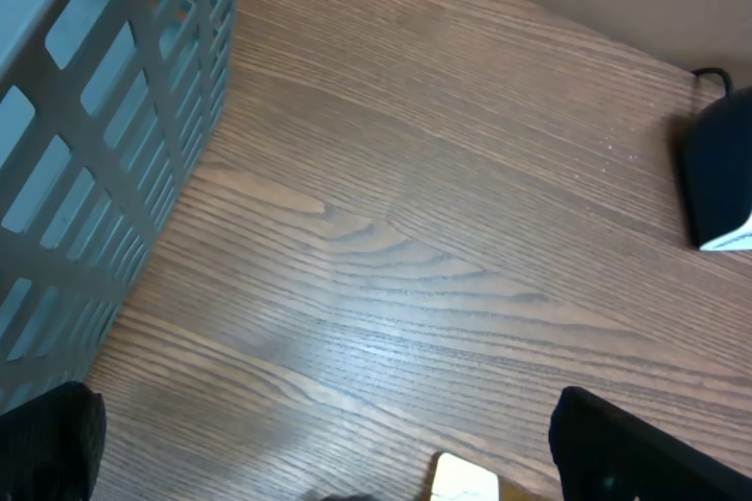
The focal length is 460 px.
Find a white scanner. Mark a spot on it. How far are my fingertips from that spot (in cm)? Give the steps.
Where the fingertips would meet: pixel (311, 410), depth ~ 9.5 cm
White scanner: pixel (728, 176), depth ~ 34.6 cm
Ahead = object depth - fingertip depth = 34.6 - 9.5 = 25.1 cm
Right of the fingertips ~ 31.5 cm
Down from the fingertips ~ -8.8 cm
Total distance = sqrt(ahead**2 + right**2 + down**2) = sqrt(25.1**2 + 31.5**2 + (-8.8)**2) = 41.2 cm
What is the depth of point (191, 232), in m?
0.33
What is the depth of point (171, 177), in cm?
24.6
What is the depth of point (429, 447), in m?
0.32
